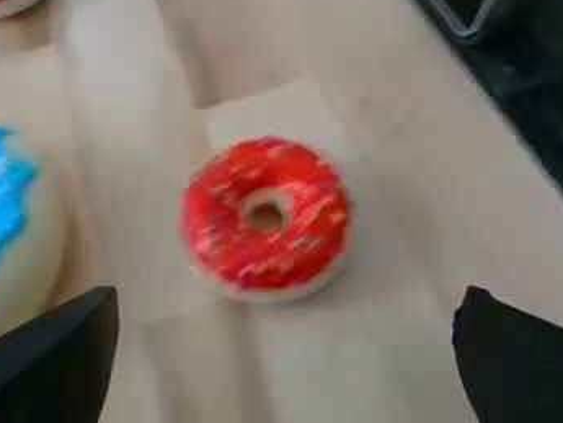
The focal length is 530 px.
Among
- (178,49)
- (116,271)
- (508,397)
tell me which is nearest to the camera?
(508,397)

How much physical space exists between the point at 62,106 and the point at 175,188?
6.0 cm

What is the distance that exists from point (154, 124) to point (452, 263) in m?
0.112

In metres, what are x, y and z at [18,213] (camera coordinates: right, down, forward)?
(-0.071, 0.000, 0.139)

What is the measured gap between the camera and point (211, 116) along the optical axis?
192 mm

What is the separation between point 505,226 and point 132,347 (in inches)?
4.66

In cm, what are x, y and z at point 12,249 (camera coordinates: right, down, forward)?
(-7.1, 1.0, 13.4)

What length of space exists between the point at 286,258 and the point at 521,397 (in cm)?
6.7

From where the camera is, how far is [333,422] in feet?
0.457

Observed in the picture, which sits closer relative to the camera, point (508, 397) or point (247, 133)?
point (508, 397)

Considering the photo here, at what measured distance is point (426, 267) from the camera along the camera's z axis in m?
0.161

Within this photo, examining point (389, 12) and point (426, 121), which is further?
point (389, 12)

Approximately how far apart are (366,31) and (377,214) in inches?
3.25

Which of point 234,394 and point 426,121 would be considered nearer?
point 234,394

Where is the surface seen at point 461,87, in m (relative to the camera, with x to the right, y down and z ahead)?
(0.064, -0.045, 0.196)

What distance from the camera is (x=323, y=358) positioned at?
148 millimetres

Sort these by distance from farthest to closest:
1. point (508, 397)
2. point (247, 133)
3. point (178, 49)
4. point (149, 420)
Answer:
point (178, 49) > point (247, 133) > point (149, 420) > point (508, 397)

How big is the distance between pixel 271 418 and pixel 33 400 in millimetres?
83

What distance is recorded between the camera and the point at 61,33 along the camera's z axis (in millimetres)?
215

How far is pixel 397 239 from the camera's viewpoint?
166mm

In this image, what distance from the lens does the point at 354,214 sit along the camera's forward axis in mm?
170

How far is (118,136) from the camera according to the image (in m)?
0.188

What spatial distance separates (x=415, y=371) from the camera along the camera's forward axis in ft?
0.478
